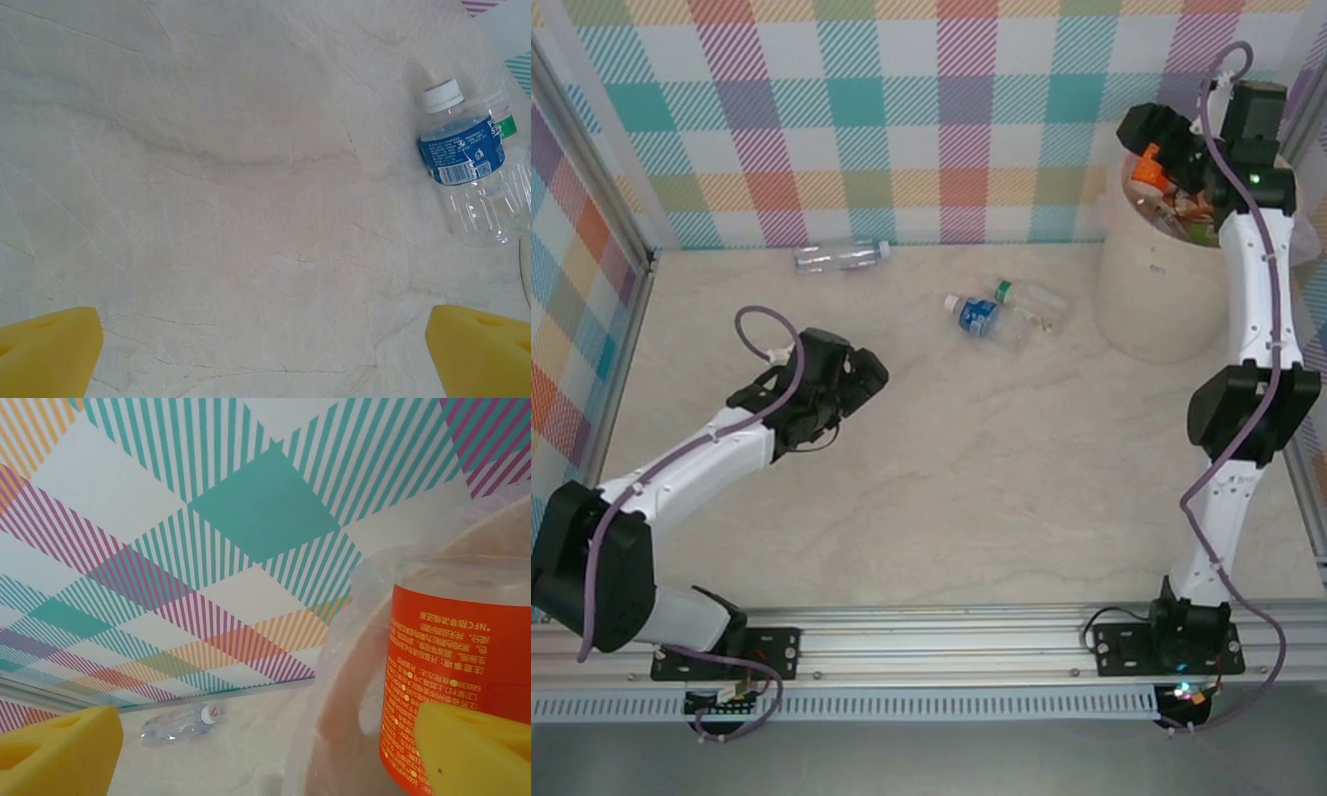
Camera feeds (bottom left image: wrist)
Q1. How far should I advance the hand so its fingertips are level with the orange-label bottle at pixel (x=452, y=672)?
A1. 2.0 cm.

Q2. side-to-side offset of the orange-label bottle at pixel (x=452, y=672) from fingertips
Options: right 6.3 cm | left 6.3 cm
A2. right 6.3 cm

